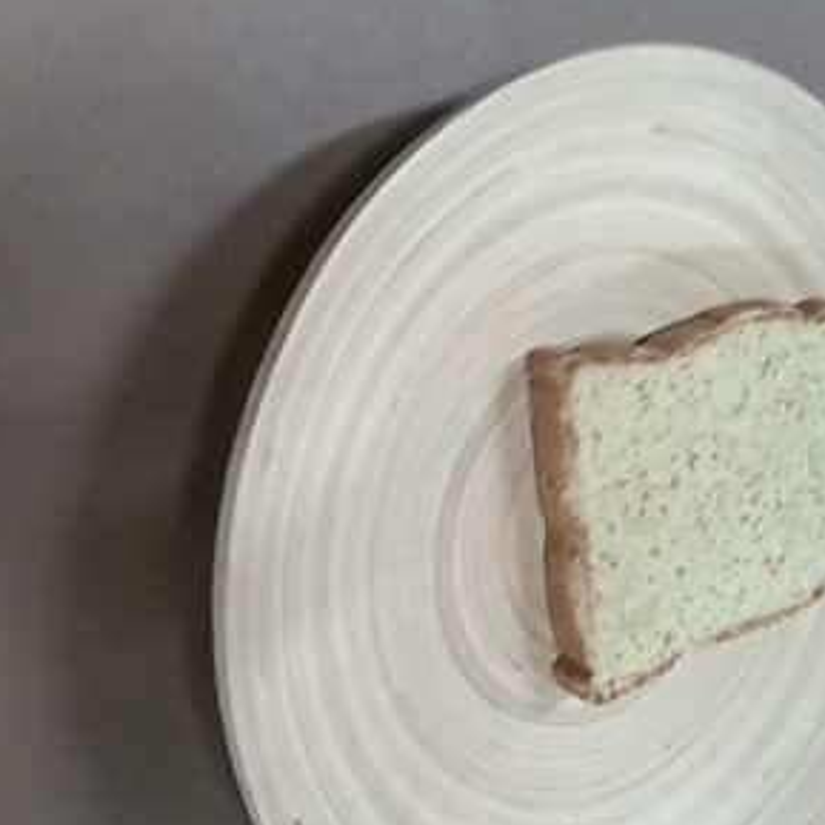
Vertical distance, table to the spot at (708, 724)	2.1 cm.
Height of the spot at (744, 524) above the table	3.6 cm.
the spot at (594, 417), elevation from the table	3.2 cm.
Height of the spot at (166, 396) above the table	0.0 cm.
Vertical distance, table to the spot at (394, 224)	3.8 cm.
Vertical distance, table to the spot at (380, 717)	2.2 cm.
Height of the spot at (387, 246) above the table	3.8 cm.
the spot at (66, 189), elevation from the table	0.0 cm.
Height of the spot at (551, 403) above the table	2.5 cm.
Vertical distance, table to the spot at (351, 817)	3.1 cm.
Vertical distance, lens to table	28.3 cm.
